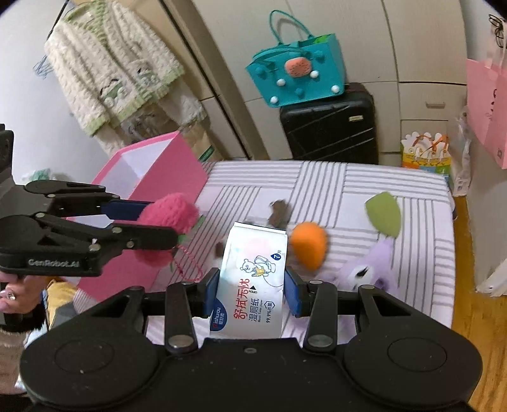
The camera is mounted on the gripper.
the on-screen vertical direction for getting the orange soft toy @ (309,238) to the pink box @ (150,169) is up
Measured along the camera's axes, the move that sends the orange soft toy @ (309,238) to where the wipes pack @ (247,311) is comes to 6.0 centimeters to the left, 3.5 centimeters down and 9.7 centimeters back.
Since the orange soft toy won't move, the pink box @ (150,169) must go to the right in the image to meet it.
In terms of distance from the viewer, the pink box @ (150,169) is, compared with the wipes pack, farther.
